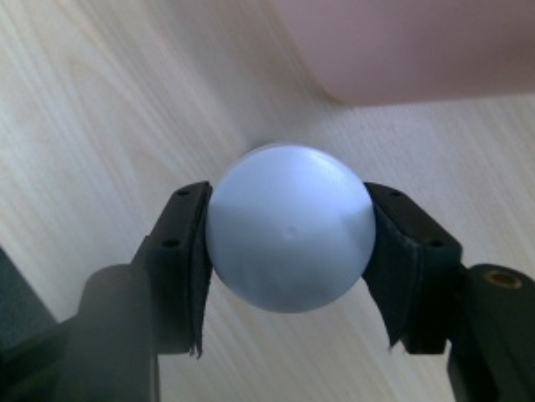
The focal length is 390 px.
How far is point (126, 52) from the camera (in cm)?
15.0
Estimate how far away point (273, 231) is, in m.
0.08
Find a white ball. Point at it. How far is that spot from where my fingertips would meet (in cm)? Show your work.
Where the fingertips would meet: pixel (281, 211), depth ≈ 11.2 cm
White ball: pixel (291, 229), depth ≈ 8.3 cm
Ahead = object depth − fingertip depth = 8.3 − 11.2 = -2.9 cm
Right of the fingertips ≈ 0.0 cm
Down from the fingertips ≈ 0.2 cm
Distance = √(ahead² + right² + down²) = √((-2.9)² + 0.0² + 0.2²) = 2.9 cm
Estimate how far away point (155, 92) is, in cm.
15.2
